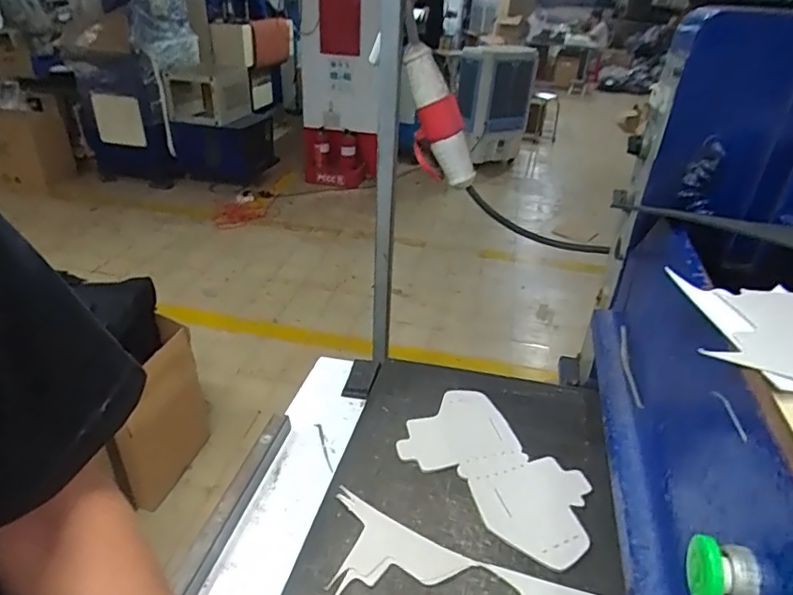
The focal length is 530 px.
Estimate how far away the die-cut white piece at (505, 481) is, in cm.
68.7
